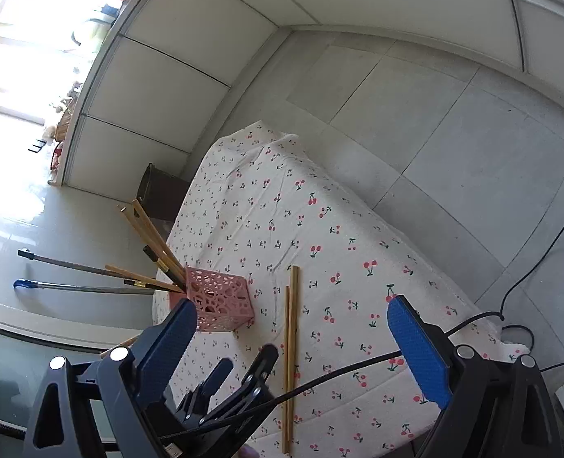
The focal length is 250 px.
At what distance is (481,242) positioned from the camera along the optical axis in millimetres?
350

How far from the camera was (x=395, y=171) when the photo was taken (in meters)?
0.511

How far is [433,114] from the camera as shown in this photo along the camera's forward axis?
1.500ft

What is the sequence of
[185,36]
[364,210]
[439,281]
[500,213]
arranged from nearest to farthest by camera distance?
[439,281] → [364,210] → [500,213] → [185,36]

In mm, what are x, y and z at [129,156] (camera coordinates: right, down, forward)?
(-780, -369, 1079)

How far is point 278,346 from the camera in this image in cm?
30.2

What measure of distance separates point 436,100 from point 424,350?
1.971 feet

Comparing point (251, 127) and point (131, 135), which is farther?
point (131, 135)

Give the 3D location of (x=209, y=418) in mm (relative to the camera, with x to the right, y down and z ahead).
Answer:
(-61, 152, 156)

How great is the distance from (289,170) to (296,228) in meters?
0.094

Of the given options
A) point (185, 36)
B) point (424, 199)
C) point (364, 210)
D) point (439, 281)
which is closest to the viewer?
point (439, 281)

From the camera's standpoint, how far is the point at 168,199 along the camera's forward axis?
3.476 feet

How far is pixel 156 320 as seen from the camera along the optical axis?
0.679 m

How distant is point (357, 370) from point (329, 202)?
0.193 metres

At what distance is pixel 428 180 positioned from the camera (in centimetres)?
45.0

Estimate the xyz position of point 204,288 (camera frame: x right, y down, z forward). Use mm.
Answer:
(-104, 78, 319)

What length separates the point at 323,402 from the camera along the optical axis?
9.19 inches

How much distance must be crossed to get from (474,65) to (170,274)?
2.485 feet

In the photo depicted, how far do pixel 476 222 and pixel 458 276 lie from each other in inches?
4.15

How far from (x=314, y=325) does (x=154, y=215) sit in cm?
104.6

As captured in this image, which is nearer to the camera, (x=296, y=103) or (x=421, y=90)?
(x=421, y=90)

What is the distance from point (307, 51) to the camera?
2.873ft

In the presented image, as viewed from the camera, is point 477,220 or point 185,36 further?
point 185,36
